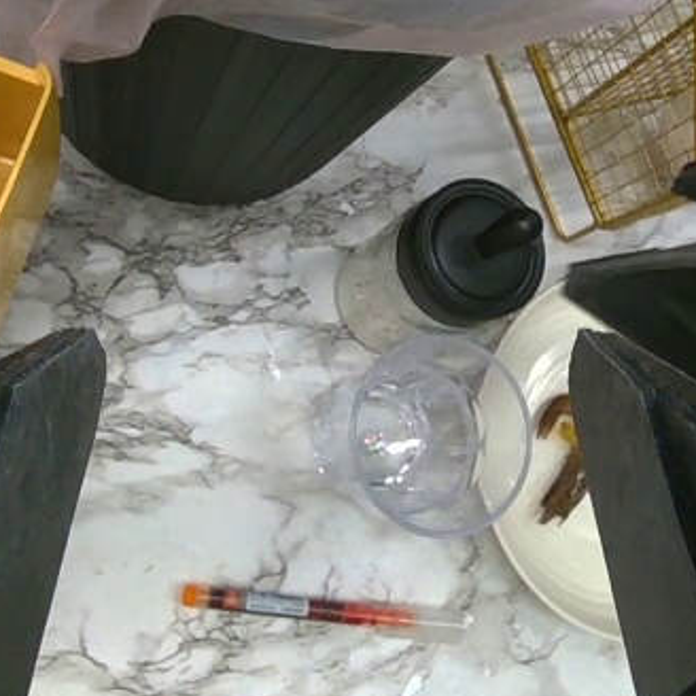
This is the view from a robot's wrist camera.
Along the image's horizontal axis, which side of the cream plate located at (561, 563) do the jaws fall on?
left
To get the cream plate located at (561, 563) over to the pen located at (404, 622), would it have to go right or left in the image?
left
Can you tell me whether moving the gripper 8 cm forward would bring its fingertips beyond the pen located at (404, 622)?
yes
